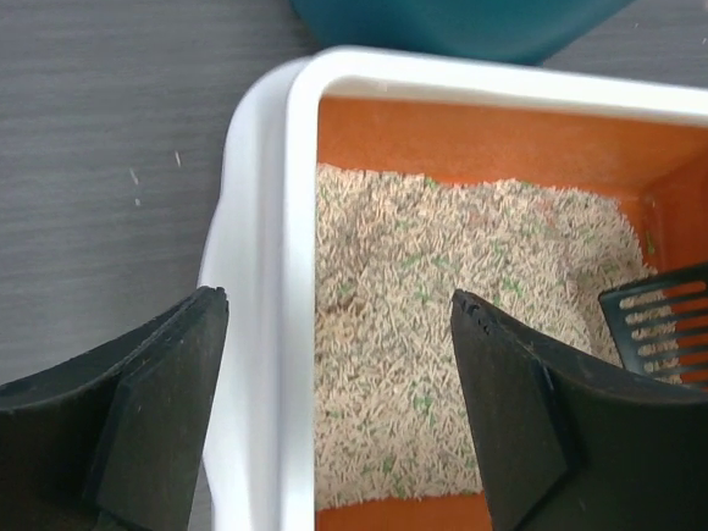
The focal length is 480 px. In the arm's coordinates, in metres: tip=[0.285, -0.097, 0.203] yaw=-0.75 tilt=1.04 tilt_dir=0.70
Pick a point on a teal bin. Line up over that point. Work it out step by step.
Teal bin: at (496, 3)
Where the gripper would land: (324, 301)
Gap right in the picture ≈ 0.079 m
Gap up in the picture ≈ 0.134 m
Picture right, in the arm's axes = (cos(yaw), sin(yaw)) = (cos(-0.75), sin(-0.75)) = (0.732, -0.682)
Picture up, in the arm's axes = (-sin(yaw), cos(yaw)) = (0.682, 0.732)
Move = gap right × picture right + gap up × picture up = 0.079 × (0.732, -0.682) + 0.134 × (0.682, 0.732) = (0.149, 0.044) m
New position = tip + move = (0.285, -0.097) + (0.149, 0.044) = (0.434, -0.053) m
Distance to move = √(0.149² + 0.044²) = 0.155 m
Lined up to begin with (within 0.02 m)? 0.155 ≥ 0.02, so no
